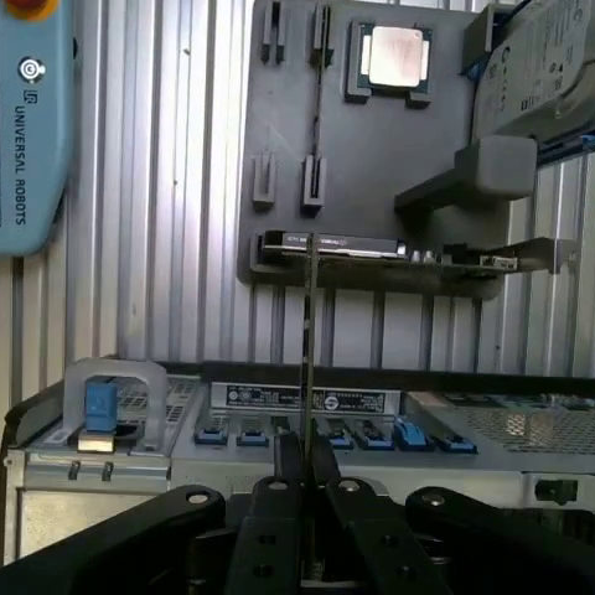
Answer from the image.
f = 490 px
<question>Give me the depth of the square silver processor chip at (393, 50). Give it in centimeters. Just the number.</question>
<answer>35.0</answer>
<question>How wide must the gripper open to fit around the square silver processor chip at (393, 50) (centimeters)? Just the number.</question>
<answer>4.8</answer>
